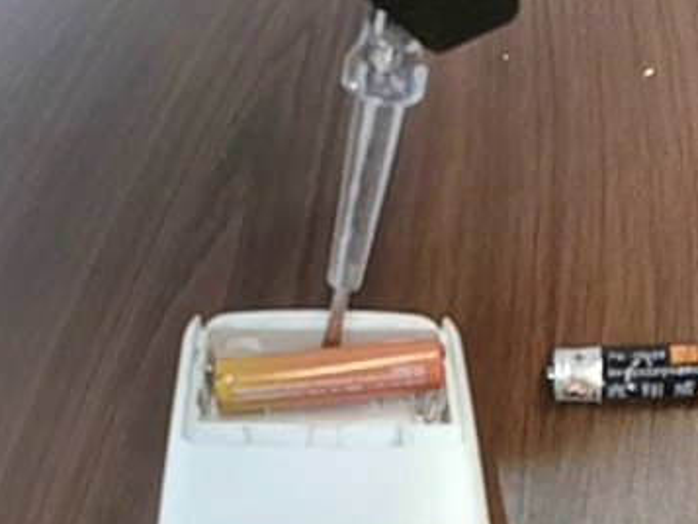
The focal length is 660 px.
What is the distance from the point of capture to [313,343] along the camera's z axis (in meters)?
0.128

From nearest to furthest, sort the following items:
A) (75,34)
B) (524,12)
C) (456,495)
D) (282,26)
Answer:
(456,495) → (524,12) → (282,26) → (75,34)

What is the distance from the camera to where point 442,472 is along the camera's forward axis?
0.101 m

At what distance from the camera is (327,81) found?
21.1 centimetres

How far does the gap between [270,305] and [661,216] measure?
9.7cm

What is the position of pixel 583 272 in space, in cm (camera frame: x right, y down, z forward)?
(5.0, 0.2, 13.5)

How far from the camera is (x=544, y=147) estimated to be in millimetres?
159

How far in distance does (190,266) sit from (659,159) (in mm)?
129

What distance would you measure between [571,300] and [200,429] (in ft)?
0.261

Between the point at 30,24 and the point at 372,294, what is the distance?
37.8 centimetres

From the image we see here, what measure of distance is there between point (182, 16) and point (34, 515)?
22.8 centimetres

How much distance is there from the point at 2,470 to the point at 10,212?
0.408 feet

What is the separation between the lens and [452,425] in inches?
4.24

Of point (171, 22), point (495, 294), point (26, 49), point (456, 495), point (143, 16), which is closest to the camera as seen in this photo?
point (456, 495)

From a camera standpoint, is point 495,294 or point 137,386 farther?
point 137,386

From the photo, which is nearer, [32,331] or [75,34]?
[32,331]

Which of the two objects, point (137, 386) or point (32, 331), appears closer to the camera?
point (137, 386)

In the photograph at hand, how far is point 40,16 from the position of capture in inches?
15.81

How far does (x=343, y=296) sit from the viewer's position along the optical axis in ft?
0.398

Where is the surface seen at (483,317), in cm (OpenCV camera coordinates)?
(2.9, 1.2, 13.9)

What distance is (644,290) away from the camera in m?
0.128

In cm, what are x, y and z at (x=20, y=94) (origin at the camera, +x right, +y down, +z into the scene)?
(-18.2, -9.7, 33.0)

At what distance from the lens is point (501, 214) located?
0.153m
